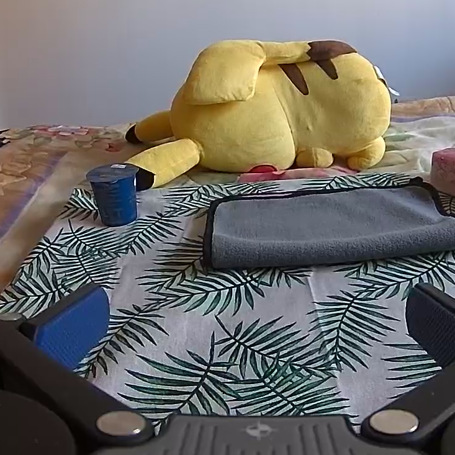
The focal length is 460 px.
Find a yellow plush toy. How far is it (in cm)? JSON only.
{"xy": [282, 105], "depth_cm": 76.2}
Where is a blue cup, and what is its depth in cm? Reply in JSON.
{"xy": [113, 183], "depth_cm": 54.5}
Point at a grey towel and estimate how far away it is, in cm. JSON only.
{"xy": [319, 228], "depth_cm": 51.9}
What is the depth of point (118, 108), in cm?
180.2
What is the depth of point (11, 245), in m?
0.540
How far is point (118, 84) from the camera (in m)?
1.765
